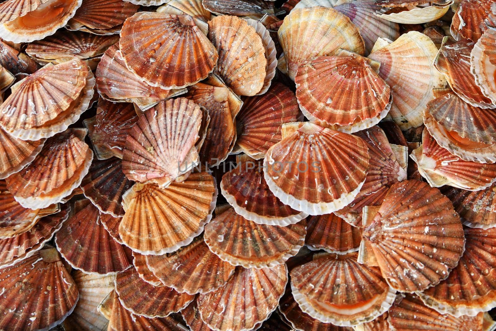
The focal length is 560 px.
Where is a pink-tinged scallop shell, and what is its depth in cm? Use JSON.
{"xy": [414, 236], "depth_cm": 62.1}
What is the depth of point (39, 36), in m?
0.688
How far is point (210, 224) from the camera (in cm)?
64.3
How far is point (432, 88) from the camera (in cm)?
68.1
